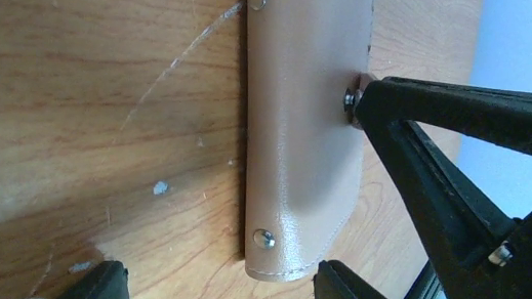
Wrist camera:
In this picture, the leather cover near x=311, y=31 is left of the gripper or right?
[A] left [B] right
[B]
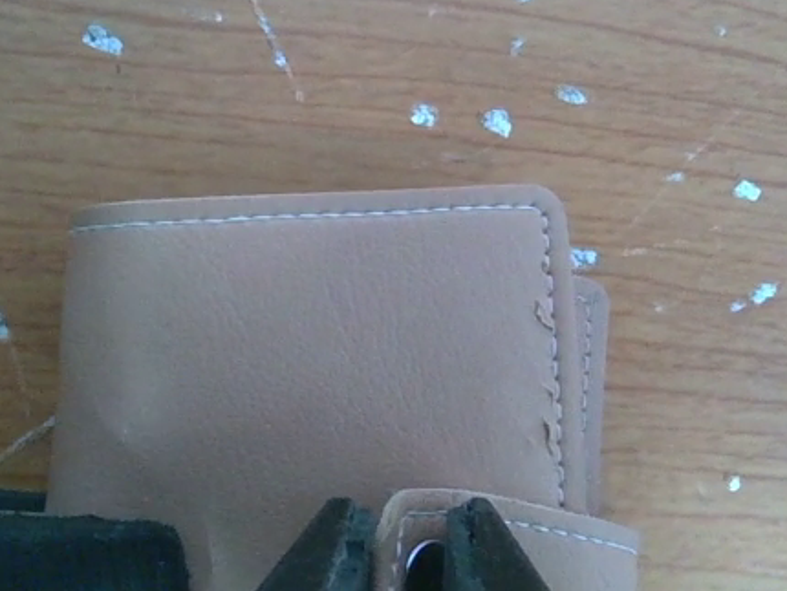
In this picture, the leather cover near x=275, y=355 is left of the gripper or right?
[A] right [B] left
[B]
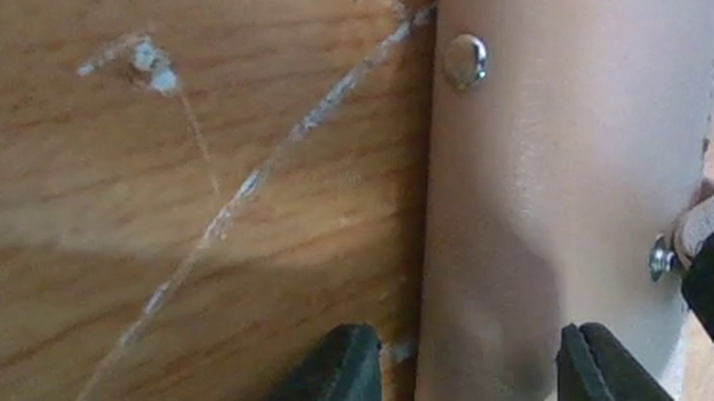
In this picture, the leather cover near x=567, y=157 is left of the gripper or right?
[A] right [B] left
[A]
